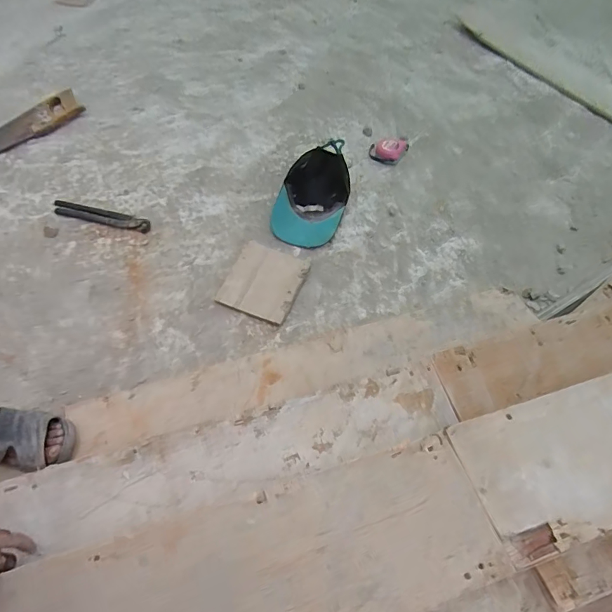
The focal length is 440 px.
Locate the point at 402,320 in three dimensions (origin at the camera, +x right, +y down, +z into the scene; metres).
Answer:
(0.219, 0.034, 1.005)

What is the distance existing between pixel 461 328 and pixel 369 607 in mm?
635

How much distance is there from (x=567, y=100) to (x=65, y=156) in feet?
5.655

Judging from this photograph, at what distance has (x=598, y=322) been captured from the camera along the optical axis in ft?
2.411

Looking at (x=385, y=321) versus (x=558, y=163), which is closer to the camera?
(x=385, y=321)

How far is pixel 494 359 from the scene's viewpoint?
0.690 m

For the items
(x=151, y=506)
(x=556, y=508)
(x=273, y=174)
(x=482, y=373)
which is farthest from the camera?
(x=273, y=174)

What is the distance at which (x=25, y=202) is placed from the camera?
1.207m

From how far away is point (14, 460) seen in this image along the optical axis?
803mm

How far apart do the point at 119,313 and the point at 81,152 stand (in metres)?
0.622

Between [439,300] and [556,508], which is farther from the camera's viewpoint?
[439,300]

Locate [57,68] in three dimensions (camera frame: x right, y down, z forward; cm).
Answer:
(-92.7, -88.4, 164.4)

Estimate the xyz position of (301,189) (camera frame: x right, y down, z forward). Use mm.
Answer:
(-11, -313, 1185)

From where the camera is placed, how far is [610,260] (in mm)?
1183

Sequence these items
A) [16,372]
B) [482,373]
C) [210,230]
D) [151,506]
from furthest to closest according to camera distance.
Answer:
[210,230] > [16,372] > [482,373] > [151,506]

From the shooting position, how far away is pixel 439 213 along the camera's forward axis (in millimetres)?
1244

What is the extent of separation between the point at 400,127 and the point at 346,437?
1126 millimetres

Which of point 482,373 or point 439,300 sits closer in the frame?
point 482,373

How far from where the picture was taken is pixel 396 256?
1150 mm

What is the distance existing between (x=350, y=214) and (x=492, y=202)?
0.431m

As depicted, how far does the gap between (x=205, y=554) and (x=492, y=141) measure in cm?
146.0

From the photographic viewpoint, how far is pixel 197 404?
34.96 inches

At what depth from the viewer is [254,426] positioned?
24.71 inches
